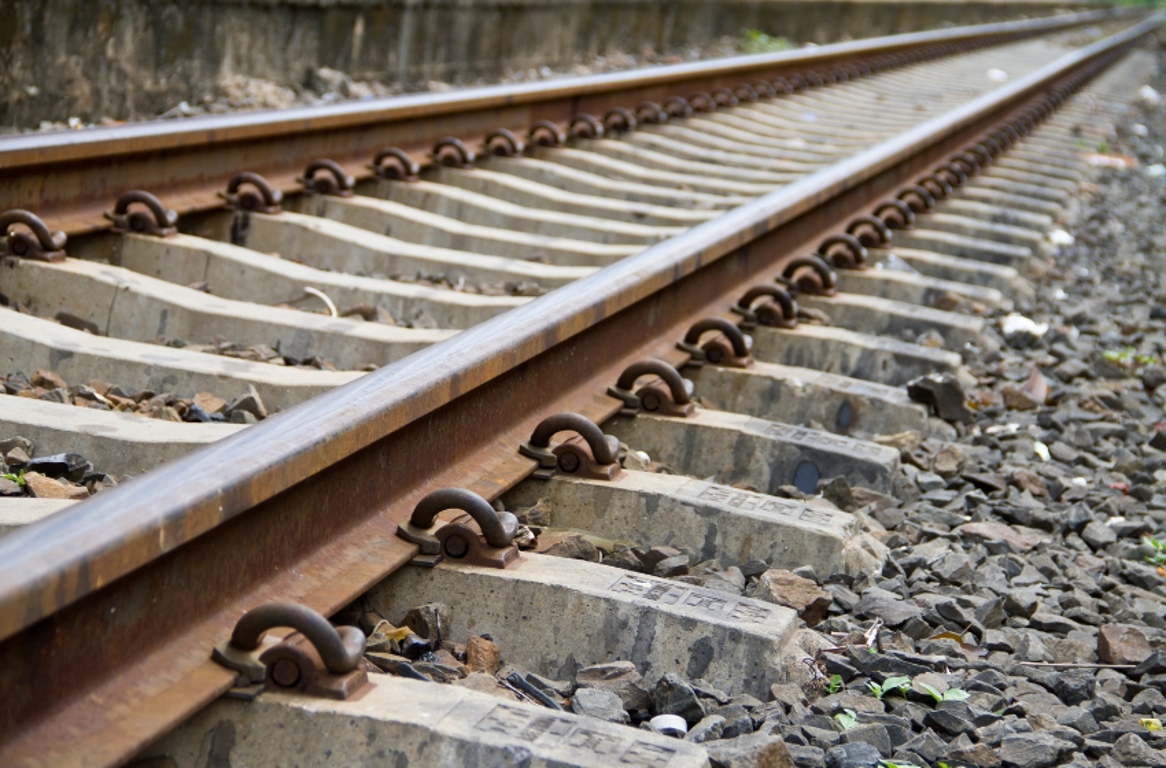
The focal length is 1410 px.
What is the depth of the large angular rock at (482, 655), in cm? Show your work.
Endpoints: (482, 637), (482, 672)
Physical span ≈ 5.3 cm
Span in the image = 672 − 637 = 35 px
Distance = focal length × physical span ÷ span in the image = 1410 × 5.3 ÷ 35 = 213.5 cm
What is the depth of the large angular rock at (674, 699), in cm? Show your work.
Endpoints: (655, 684), (699, 720)
Physical span ≈ 8.2 cm
Span in the image = √((699 − 655)² + (720 − 684)²) = 57 px
Distance = focal length × physical span ÷ span in the image = 1410 × 8.2 ÷ 57 = 202.8 cm
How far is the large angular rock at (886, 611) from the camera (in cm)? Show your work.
Endpoints: (857, 603), (918, 615)
Physical span ≈ 11.0 cm
Span in the image = √((918 − 857)² + (615 − 603)²) = 62 px
Distance = focal length × physical span ÷ span in the image = 1410 × 11.0 ÷ 62 = 250.2 cm
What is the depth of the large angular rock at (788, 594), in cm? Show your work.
Endpoints: (760, 576), (826, 612)
Physical span ≈ 12.8 cm
Span in the image = √((826 − 760)² + (612 − 576)²) = 75 px
Distance = focal length × physical span ÷ span in the image = 1410 × 12.8 ÷ 75 = 240.6 cm
